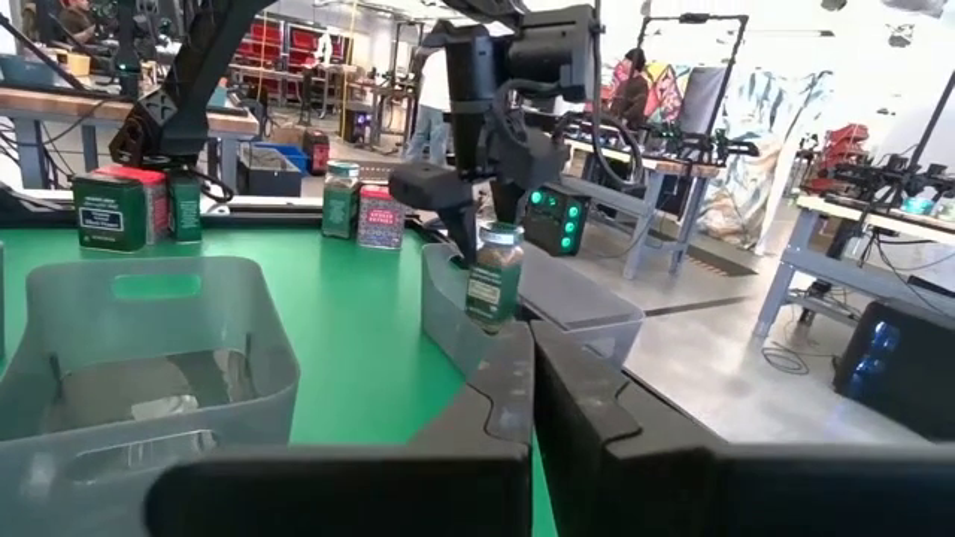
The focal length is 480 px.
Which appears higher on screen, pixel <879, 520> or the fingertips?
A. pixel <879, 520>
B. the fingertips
B
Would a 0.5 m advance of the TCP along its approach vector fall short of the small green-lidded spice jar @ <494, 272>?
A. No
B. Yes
A
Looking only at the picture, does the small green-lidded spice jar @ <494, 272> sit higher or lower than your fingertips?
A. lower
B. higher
B
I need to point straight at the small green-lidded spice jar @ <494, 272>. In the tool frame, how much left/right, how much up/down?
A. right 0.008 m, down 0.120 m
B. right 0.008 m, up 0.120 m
A
